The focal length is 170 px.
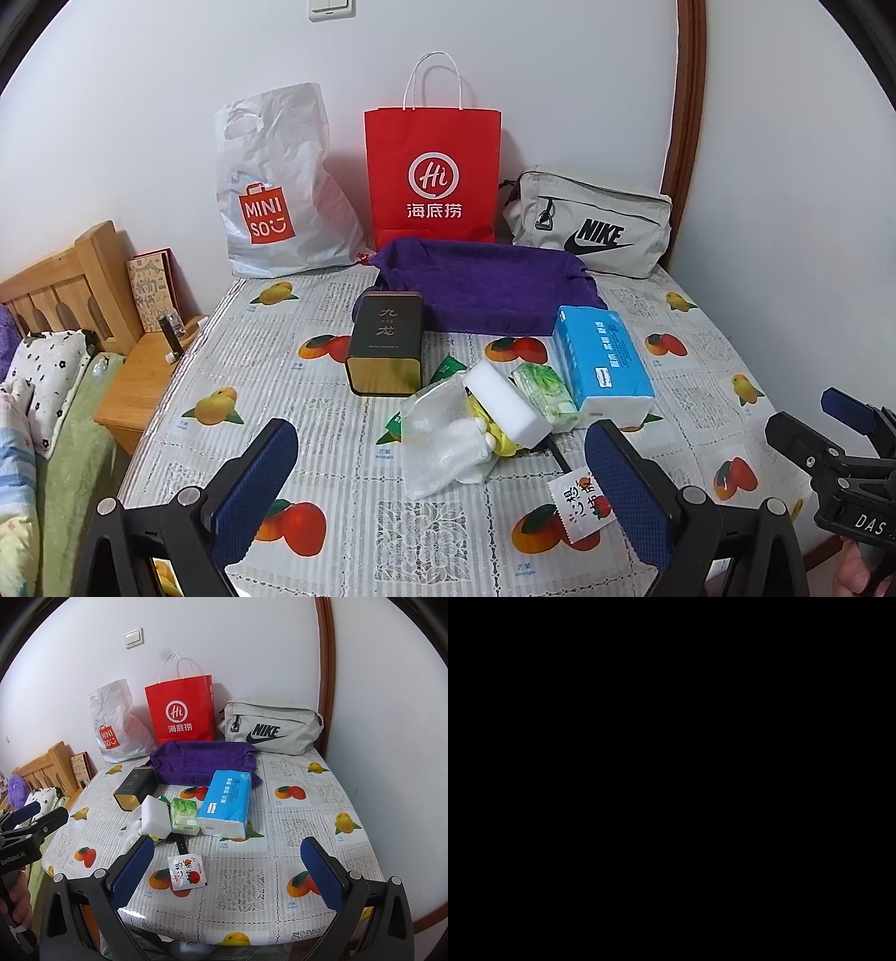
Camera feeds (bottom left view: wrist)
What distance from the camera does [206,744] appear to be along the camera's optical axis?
612 mm

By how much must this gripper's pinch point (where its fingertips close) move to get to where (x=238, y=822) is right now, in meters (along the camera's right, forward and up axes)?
(0.019, 0.174, -0.026)

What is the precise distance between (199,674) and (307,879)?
2.459 ft

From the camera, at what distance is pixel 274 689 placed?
2.043ft

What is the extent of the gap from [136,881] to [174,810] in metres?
0.259

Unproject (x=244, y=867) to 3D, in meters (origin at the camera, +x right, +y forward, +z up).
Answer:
(0.029, 0.282, -0.142)

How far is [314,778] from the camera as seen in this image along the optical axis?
1.541 ft

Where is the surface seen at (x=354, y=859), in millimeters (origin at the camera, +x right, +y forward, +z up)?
(256, 257, -145)

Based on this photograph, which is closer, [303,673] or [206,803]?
[206,803]

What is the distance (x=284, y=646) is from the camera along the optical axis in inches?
19.57

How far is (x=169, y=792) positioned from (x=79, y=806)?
1.144 feet

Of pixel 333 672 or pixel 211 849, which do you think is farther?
pixel 333 672

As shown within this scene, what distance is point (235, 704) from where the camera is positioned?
573 millimetres

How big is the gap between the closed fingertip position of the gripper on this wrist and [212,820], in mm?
185

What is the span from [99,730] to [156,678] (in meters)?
0.319

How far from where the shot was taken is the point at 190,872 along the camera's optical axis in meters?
0.268

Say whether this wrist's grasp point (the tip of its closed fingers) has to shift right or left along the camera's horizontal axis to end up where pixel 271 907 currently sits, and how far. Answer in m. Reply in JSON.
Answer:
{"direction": "right", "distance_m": 0.068}

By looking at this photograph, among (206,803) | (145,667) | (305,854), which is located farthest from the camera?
(145,667)

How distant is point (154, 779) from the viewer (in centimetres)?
45.8

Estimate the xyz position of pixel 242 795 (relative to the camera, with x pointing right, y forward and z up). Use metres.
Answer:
(0.030, 0.347, -0.016)

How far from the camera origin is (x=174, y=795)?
0.449 meters

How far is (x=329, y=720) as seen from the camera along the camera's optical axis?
635 mm

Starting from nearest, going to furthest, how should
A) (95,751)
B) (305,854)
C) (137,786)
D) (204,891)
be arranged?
(305,854)
(204,891)
(137,786)
(95,751)

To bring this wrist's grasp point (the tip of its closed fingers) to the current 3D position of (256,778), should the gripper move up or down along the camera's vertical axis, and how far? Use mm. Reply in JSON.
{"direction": "up", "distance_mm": 62}

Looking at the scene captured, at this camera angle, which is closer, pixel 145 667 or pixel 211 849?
pixel 211 849

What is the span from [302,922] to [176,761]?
0.578 m

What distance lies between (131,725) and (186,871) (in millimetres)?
548
